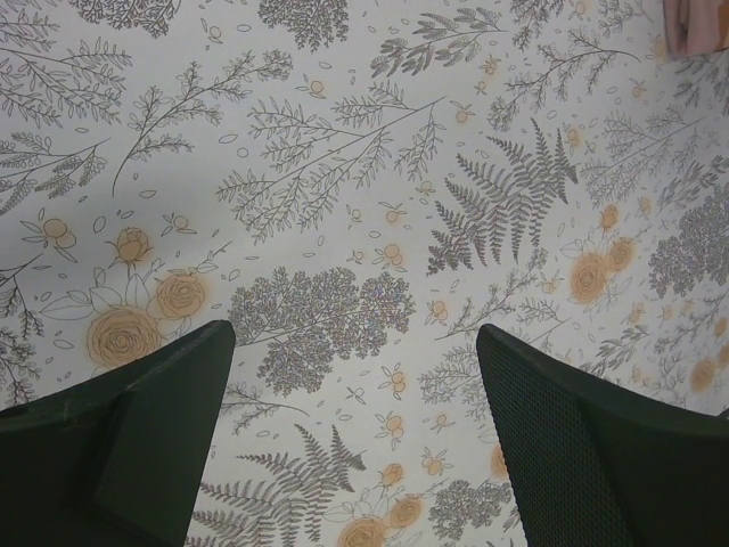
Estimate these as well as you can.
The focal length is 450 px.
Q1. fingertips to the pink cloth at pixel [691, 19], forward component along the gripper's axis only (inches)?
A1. 12.2in

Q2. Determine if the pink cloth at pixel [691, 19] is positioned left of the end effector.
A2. Nope

